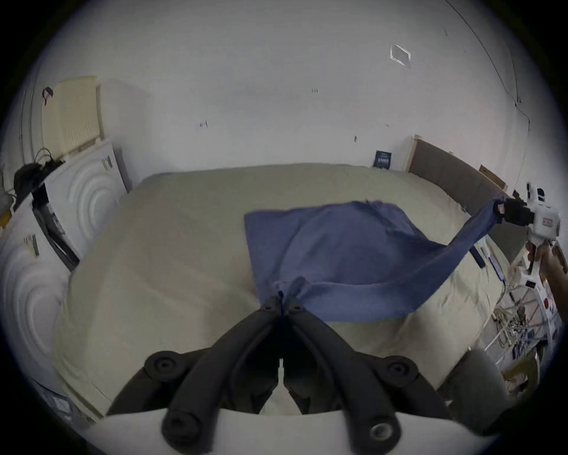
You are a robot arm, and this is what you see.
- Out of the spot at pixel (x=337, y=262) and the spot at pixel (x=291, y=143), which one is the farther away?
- Between the spot at pixel (x=337, y=262) and the spot at pixel (x=291, y=143), the more distant from the lens is the spot at pixel (x=291, y=143).
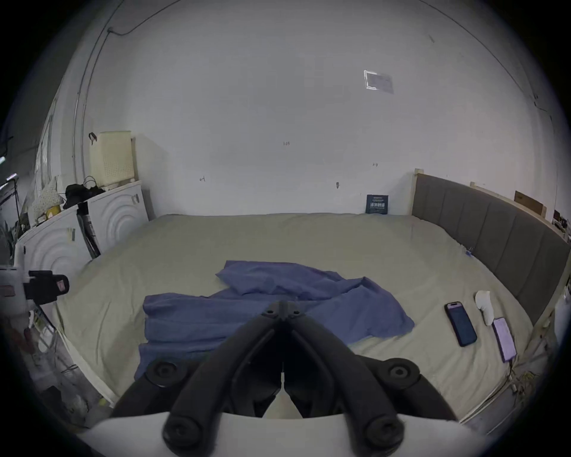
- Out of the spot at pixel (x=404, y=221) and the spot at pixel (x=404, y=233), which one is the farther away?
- Between the spot at pixel (x=404, y=221) and the spot at pixel (x=404, y=233), the more distant from the lens is the spot at pixel (x=404, y=221).
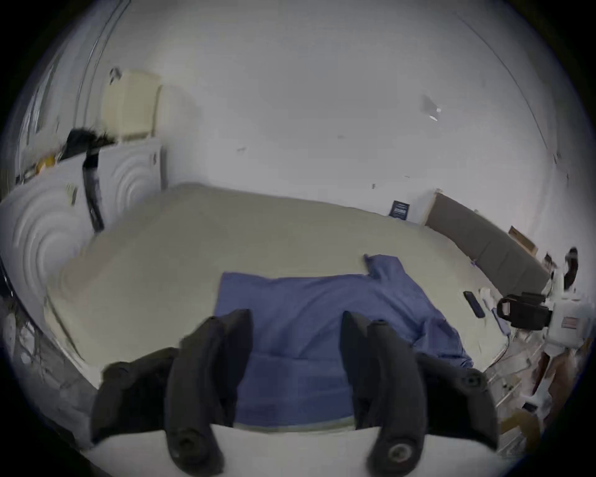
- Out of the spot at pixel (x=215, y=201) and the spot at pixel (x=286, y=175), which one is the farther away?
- Between the spot at pixel (x=215, y=201) and the spot at pixel (x=286, y=175), the more distant from the lens is the spot at pixel (x=286, y=175).
